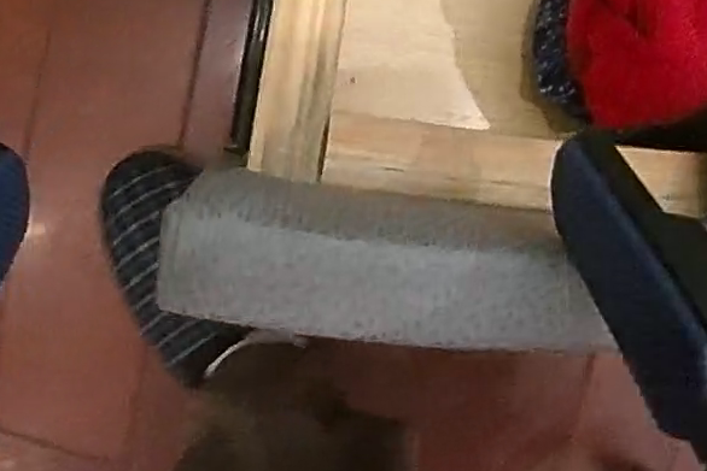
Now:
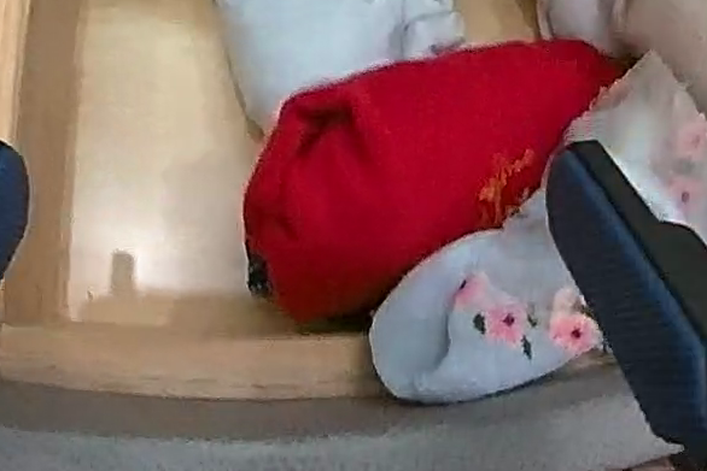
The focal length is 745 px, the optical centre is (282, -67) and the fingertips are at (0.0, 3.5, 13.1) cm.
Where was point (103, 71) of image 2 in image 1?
out of view
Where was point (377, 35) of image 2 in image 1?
out of view
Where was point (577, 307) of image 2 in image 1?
out of view
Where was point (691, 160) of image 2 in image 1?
out of view
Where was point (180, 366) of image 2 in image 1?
[517, 171]
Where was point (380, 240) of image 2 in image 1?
out of view
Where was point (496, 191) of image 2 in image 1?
out of view
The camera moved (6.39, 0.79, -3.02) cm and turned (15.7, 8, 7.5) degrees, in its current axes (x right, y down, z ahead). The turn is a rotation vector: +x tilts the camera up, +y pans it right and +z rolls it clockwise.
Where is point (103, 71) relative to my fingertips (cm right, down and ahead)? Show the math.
Match in image 1: out of view, so can't triangulate
Depth by eye ~ 25.9 cm
Right of the camera ~ -6.4 cm
Down from the camera ~ 5.0 cm
From the fingertips = (right, down, depth) - fingertips = (-6.4, 5.0, 25.9) - (0.0, 3.5, 13.1) = (-6.4, 1.5, 12.8) cm
Between the fingers? no
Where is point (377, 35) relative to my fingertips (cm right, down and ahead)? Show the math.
Match in image 1: out of view, so can't triangulate
Depth by eye ~ 23.3 cm
Right of the camera = (x - centre x) * depth / focal length = (377 - 282) * 23.3 / 745 = 3.0 cm
Down from the camera = (y - centre y) * depth / focal length = (35 - (-67)) * 23.3 / 745 = 3.2 cm
From the fingertips = (right, down, depth) - fingertips = (3.0, 3.2, 23.3) - (0.0, 3.5, 13.1) = (3.0, -0.3, 10.2) cm
Between the fingers? no
